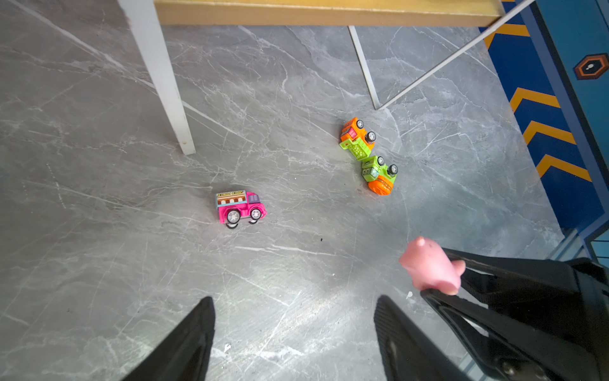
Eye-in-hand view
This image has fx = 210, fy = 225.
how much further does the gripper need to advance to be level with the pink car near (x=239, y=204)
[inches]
5.0 in
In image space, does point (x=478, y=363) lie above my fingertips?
no
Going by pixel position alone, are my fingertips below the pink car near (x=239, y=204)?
yes
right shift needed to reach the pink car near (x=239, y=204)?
no
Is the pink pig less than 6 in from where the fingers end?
yes
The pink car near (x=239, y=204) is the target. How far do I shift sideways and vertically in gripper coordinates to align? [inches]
left 2.2 in, down 1.0 in
